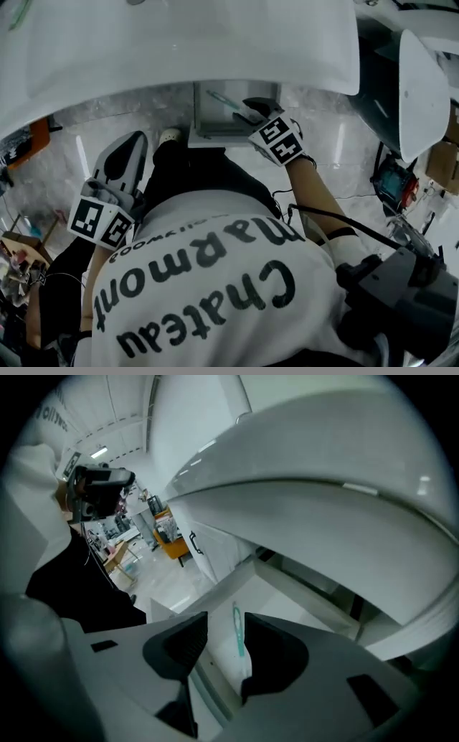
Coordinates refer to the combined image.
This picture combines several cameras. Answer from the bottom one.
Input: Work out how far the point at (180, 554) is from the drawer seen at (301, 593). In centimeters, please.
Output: around 117.0 centimeters
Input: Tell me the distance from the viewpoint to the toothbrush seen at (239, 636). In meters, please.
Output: around 0.186 meters
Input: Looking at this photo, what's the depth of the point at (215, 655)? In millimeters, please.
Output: around 173 millimeters
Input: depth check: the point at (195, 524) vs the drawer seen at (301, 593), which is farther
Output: the point at (195, 524)
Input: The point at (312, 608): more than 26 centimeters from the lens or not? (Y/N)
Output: N
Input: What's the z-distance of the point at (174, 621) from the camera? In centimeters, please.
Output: around 7.4 centimeters
